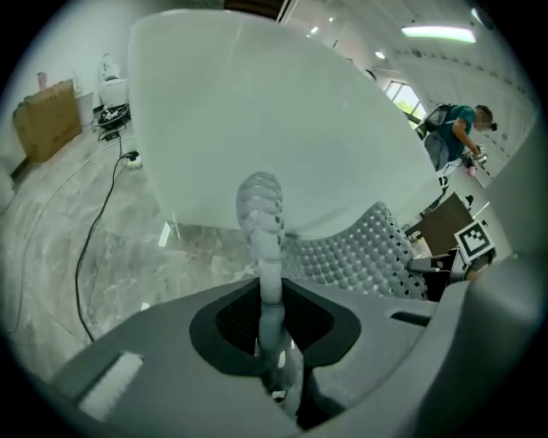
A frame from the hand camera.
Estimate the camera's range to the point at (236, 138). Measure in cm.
37.4cm.

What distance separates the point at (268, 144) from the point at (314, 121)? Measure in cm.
17.3cm.

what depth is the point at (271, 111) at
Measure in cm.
33.8cm.

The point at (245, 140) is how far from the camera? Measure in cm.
38.0cm.

